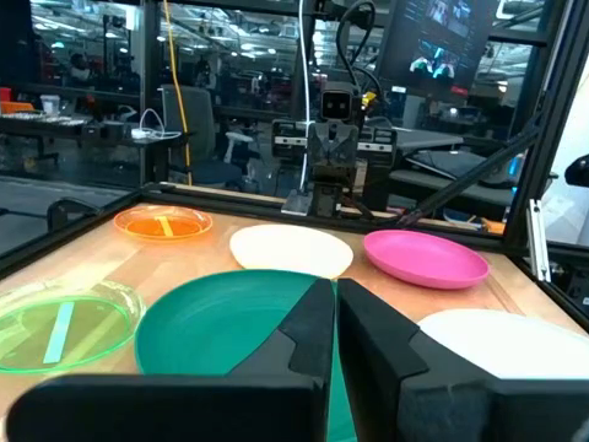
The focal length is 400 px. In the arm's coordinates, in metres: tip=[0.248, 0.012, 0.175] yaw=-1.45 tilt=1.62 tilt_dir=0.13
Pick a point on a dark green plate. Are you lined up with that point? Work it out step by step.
Dark green plate: at (215, 317)
Where the gripper would land if it went straight down: below the picture
Error right in the picture ~ -0.070 m
Error up in the picture ~ 0.269 m
Picture right, in the arm's axes = (cos(yaw), sin(yaw)) = (cos(-1.45), sin(-1.45)) = (0.121, -0.993)
Picture up, in the arm's axes = (-sin(yaw), cos(yaw)) = (0.993, 0.121)
Move = error right * picture right + error up * picture up = -0.070 * (0.121, -0.993) + 0.269 * (0.993, 0.121) = (0.259, 0.102) m
Goal = tip + move = (0.248, 0.012) + (0.259, 0.102) = (0.507, 0.114) m
Length of the move = sqrt(0.259**2 + 0.102**2) = 0.278 m
Lined up (within 0.02 m)? 0.278 >= 0.02, so no
